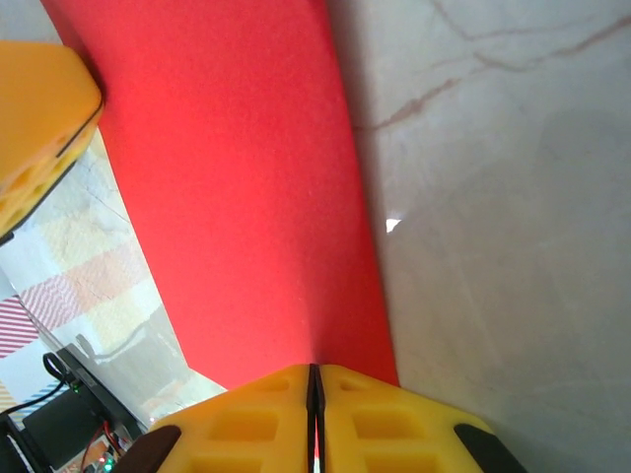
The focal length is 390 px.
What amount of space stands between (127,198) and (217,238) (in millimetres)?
47

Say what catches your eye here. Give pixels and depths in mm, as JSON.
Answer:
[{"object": "red paper", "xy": [226, 178], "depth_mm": 82}]

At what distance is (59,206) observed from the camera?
0.185m

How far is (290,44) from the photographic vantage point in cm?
5.6

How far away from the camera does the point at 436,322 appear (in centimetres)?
6.2

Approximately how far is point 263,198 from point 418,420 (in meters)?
0.048

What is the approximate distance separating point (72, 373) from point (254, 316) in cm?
45.0

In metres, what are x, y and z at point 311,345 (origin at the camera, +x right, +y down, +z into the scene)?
(0.000, 0.025, 0.089)

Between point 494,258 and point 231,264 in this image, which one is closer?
point 494,258

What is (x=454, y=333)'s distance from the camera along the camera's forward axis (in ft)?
0.200

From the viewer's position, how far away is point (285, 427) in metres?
0.063

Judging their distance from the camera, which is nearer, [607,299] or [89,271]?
[607,299]

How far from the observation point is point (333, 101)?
5.5cm

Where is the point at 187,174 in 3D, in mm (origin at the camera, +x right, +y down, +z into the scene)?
(-29, -15, 91)

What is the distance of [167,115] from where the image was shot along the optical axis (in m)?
0.086

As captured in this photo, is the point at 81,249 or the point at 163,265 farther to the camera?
the point at 81,249

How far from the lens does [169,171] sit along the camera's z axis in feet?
0.319
